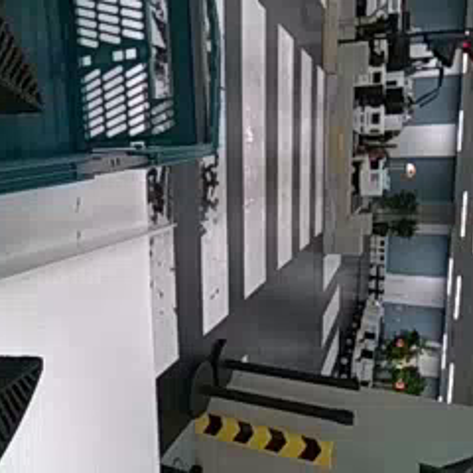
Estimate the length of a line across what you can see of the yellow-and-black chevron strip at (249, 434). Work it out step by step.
True size ≈ 78.5 cm
Endpoints: (195, 421), (331, 455)
Apparent size = √((331 - 195)² + (455 - 421)²) = 140 px
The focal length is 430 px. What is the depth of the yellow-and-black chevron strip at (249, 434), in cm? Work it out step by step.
Distance = focal length · true size / apparent size = 430 · 78.5 / 140 = 241.1 cm
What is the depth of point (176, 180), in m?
2.223
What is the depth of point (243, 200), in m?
3.152
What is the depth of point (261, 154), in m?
3.489
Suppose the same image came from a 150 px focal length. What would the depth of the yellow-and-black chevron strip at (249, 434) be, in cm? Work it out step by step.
Distance = focal length · true size / apparent size = 150 · 78.5 / 140 = 84.1 cm
